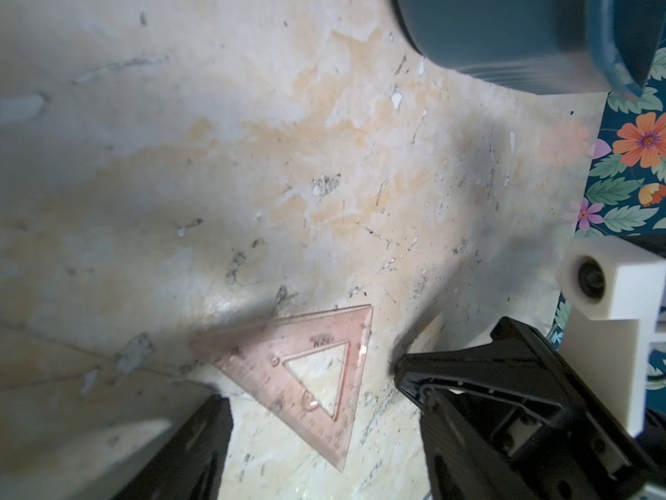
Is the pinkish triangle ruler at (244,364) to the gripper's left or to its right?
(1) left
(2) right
1
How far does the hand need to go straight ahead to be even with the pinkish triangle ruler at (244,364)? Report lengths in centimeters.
0.7 cm
